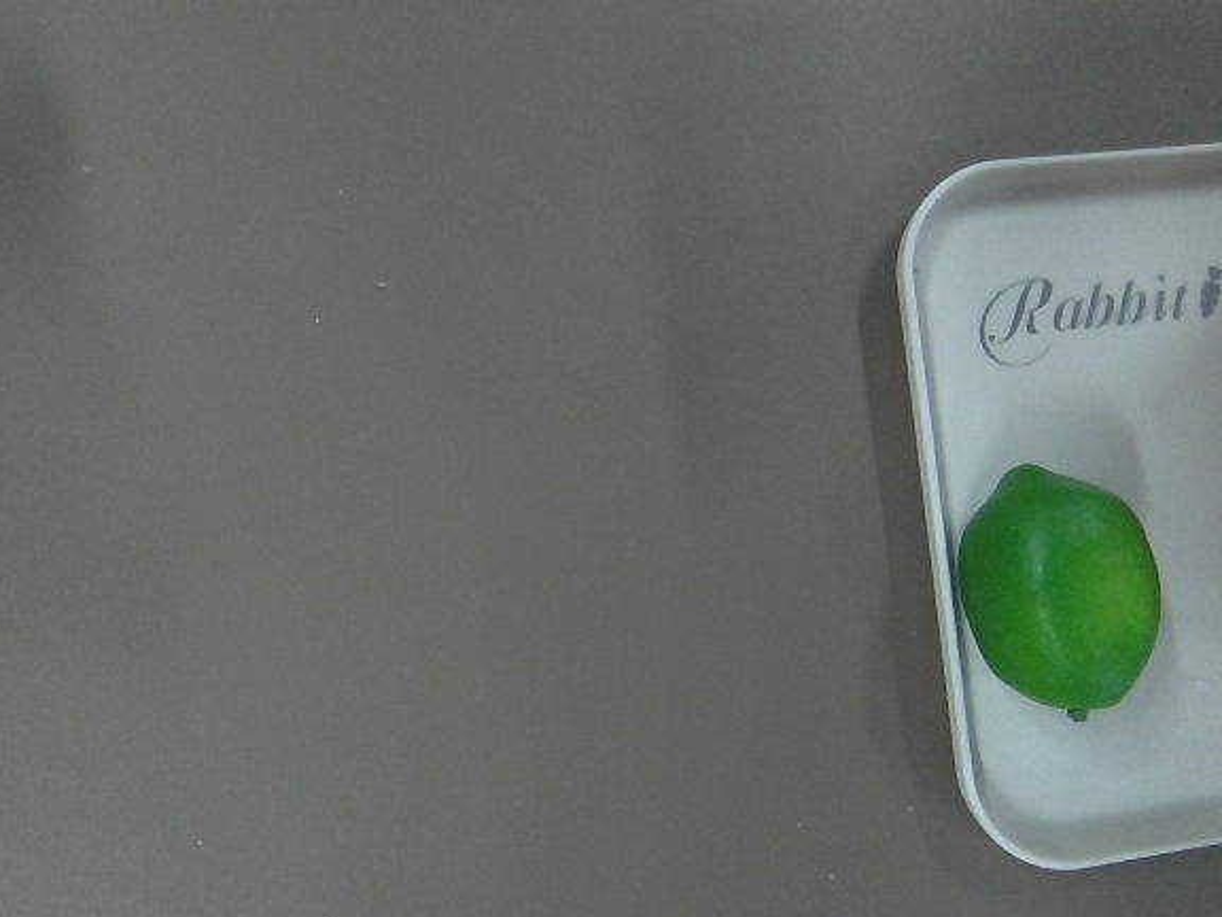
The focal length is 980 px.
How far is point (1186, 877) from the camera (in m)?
0.328
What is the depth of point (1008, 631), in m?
0.282
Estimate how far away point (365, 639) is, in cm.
29.6
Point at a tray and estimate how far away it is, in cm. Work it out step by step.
Location: (936, 423)
Edge pixels: (1058, 156), (1058, 869)
Size in the image = 869 - 156 = 713 px
Real size ~ 22.4 cm
Depth = focal length * real size / size in the image = 980 * 22.4 / 713 = 30.8 cm
